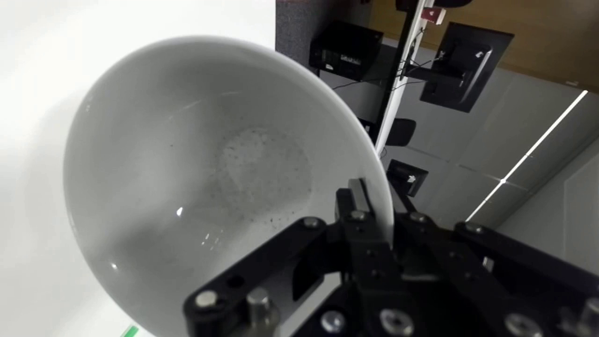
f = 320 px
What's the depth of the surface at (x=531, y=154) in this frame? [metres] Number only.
3.511
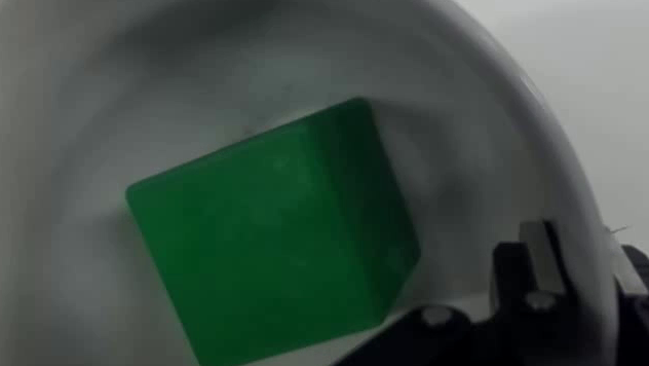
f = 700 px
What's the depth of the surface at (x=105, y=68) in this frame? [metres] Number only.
0.194
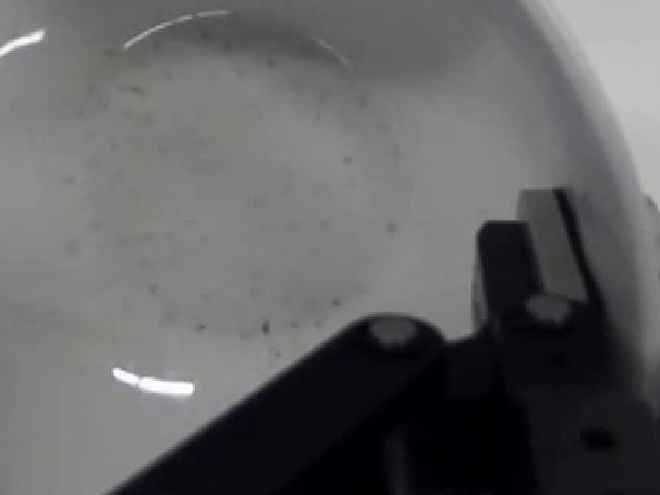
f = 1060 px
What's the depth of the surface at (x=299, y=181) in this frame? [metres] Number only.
0.223
